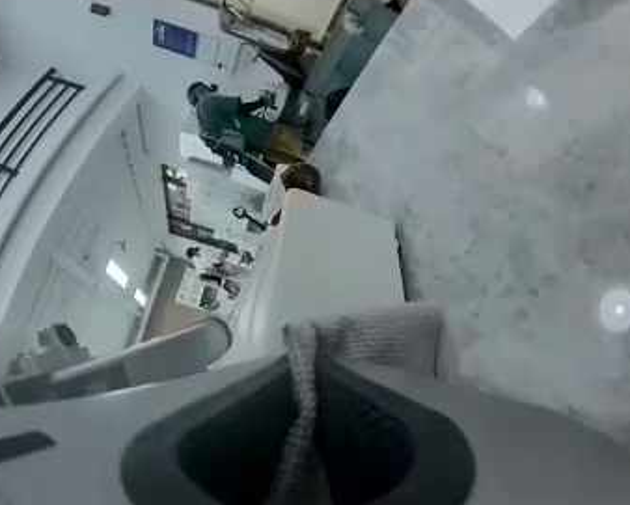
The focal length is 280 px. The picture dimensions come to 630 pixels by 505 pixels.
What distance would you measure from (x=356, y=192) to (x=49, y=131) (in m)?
3.289

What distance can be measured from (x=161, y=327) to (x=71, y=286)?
2.716 meters

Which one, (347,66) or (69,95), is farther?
(69,95)

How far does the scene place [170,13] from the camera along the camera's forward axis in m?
1.809

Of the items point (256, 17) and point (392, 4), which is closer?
point (392, 4)

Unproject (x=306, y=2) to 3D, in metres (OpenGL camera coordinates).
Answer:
(-0.057, 2.124, -1.875)

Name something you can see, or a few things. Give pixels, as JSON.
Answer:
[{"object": "grey knitted cloth", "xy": [358, 340]}, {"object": "box", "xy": [334, 261]}]

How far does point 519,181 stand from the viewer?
120 mm

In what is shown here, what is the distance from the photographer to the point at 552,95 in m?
0.106

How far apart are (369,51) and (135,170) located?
157.52 inches

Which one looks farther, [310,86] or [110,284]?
[110,284]

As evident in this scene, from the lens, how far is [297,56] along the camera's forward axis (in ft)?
6.864

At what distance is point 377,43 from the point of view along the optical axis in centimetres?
161.0

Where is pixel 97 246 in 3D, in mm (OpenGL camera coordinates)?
(-3234, 15, -3588)

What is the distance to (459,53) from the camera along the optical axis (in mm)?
183

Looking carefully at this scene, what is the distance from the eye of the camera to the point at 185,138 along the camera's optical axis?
9.246ft

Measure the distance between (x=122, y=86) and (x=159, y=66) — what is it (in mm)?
570

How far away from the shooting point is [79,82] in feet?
8.086
